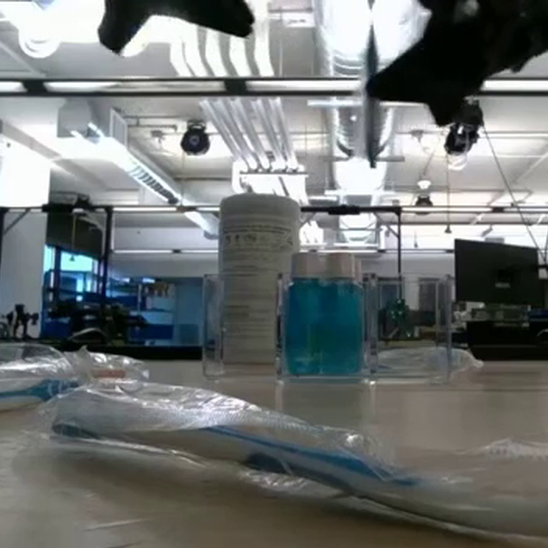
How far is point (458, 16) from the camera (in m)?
0.405
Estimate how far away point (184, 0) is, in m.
0.367
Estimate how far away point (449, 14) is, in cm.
45.0
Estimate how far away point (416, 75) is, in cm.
42.2
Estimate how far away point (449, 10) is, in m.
0.445
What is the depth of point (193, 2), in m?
0.369
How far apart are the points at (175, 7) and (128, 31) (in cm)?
7.4
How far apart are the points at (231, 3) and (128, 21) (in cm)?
10.1
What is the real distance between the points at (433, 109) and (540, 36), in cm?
13.0
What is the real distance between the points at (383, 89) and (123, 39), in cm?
20.4
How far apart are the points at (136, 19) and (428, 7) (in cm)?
27.4
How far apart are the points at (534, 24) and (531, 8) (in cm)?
1.2
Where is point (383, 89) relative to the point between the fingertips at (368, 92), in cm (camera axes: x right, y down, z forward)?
1.3, 0.0, -0.8
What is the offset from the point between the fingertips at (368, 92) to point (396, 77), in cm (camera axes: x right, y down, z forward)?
2.3, -0.9, -1.1
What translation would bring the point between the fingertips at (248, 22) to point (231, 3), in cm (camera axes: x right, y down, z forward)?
-0.7, 0.0, -2.7
